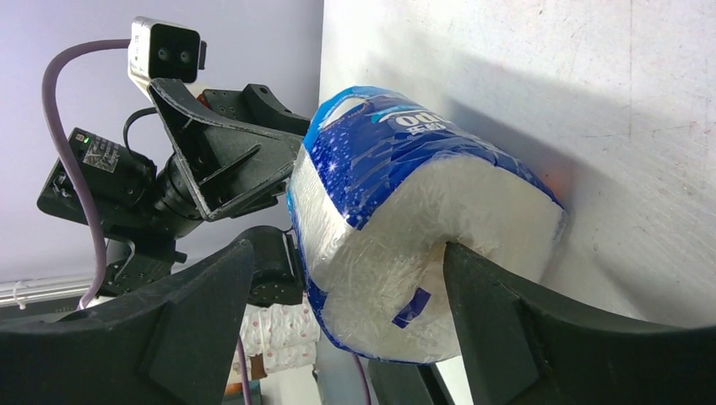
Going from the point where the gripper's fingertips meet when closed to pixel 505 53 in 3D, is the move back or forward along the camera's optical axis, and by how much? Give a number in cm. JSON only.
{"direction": "forward", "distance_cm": 3.2}

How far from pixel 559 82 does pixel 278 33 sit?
484 mm

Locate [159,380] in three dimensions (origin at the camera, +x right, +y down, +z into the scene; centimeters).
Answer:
(-4.2, 3.8, 7.7)

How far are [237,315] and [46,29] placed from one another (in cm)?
55.0

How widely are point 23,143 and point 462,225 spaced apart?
2.164 ft

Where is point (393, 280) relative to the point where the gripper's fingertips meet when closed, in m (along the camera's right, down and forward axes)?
(0.017, 0.011, -0.011)

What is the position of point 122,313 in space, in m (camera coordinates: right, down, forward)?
(-0.047, 0.023, 0.074)

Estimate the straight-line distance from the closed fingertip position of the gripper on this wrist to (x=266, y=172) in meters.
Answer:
0.095

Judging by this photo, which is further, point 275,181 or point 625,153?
point 275,181

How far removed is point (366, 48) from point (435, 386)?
1.027ft

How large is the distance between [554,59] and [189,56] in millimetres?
260

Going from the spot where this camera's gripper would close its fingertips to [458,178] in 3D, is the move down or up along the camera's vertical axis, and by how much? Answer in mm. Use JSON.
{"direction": "up", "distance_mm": 27}

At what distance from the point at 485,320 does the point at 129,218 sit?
12.24 inches

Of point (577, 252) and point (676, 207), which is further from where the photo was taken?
point (577, 252)

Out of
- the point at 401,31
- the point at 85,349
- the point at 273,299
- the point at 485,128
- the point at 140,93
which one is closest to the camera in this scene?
the point at 85,349

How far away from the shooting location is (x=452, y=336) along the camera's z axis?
0.518 ft

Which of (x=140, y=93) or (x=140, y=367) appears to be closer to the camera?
(x=140, y=367)

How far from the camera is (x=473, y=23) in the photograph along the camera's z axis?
0.203m

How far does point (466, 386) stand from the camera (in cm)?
24.4

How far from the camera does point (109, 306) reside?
8.0cm

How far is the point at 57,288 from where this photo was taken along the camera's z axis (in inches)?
25.32

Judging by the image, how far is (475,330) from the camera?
0.111m

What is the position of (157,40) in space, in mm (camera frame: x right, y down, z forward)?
(-144, -117, 264)

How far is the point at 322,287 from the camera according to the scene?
0.449 ft

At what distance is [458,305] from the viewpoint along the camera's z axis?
12.8cm

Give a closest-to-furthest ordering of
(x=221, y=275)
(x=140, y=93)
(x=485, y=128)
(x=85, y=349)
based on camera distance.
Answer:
(x=85, y=349) → (x=221, y=275) → (x=485, y=128) → (x=140, y=93)

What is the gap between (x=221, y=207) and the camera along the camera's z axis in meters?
0.232
